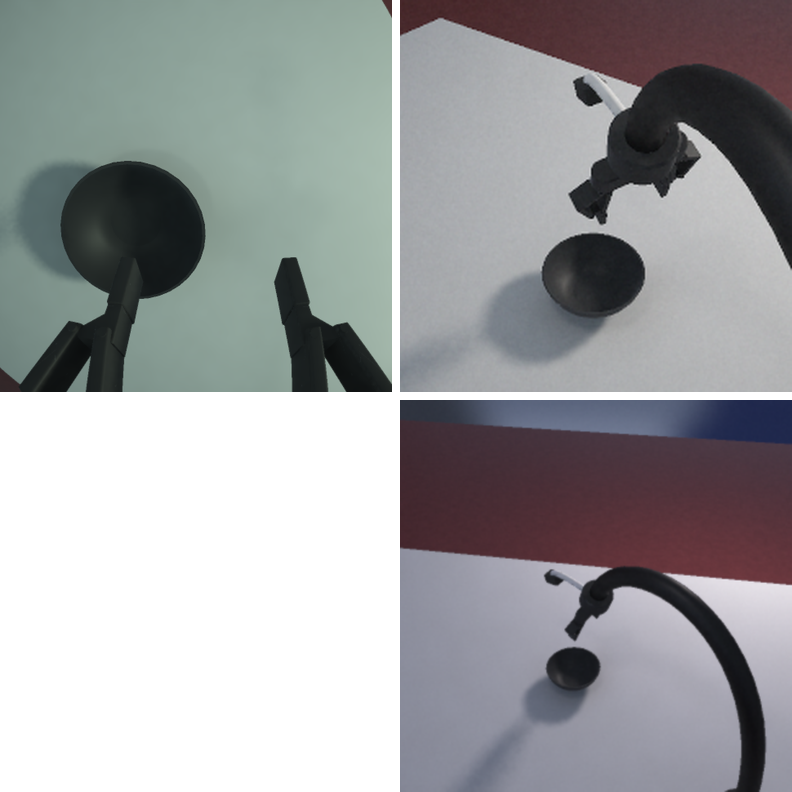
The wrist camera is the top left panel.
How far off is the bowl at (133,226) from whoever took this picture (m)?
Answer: 0.257
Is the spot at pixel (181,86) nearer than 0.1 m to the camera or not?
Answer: no
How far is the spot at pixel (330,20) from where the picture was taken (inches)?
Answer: 9.2
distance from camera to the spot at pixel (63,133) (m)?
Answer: 0.229
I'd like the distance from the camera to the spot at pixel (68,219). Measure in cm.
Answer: 20.9
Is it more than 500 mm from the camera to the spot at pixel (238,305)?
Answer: no
